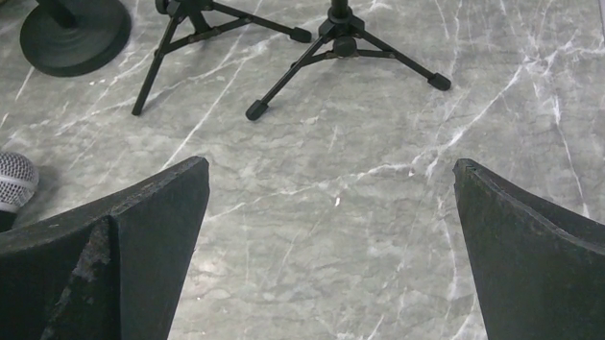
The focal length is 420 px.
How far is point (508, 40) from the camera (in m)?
0.45
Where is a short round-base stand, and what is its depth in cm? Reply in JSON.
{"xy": [67, 52], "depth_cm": 42.4}
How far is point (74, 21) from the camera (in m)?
0.43
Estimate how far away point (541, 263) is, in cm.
8.2
